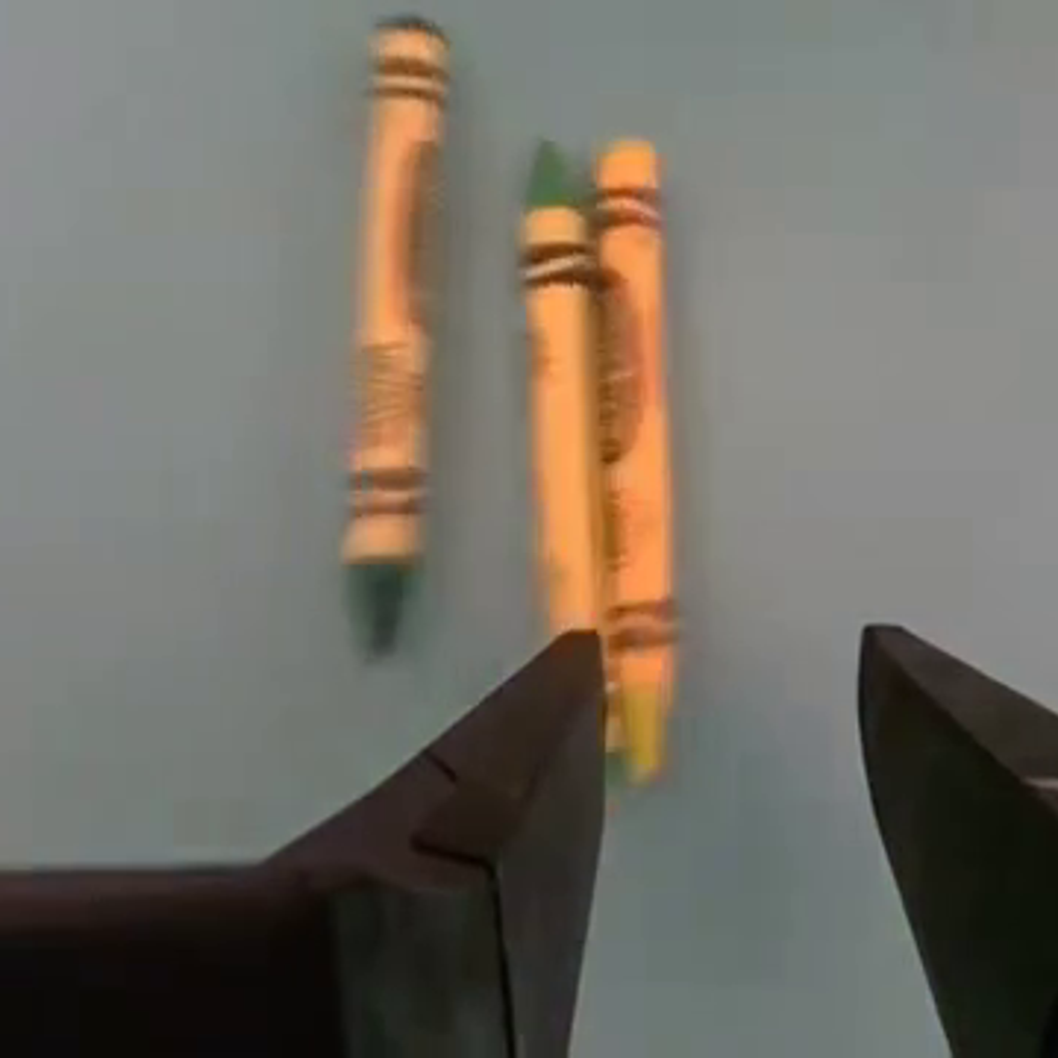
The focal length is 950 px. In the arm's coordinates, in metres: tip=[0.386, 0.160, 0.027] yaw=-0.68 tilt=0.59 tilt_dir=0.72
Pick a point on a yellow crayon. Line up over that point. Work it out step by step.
Yellow crayon: pixel (639, 618)
Going straight down, the gripper lands at: (689, 697)
Offset right in the image ≈ -0.008 m
Offset up in the image ≈ 0.010 m
Image right, in the arm's axes = (cos(yaw), sin(yaw)) = (cos(-0.68), sin(-0.68)) = (0.778, -0.629)
Image up, in the arm's axes = (-sin(yaw), cos(yaw)) = (0.629, 0.778)
Move = offset right · image right + offset up · image up = -0.008 · (0.778, -0.629) + 0.010 · (0.629, 0.778) = (0.000, 0.013) m
Target = tip + move = (0.386, 0.160) + (0.000, 0.013) = (0.386, 0.173) m
Length of the move = √(0.000² + 0.013²) = 0.013 m
Lined up before the move (within 0.02 m)? 0.013 < 0.02, so yes
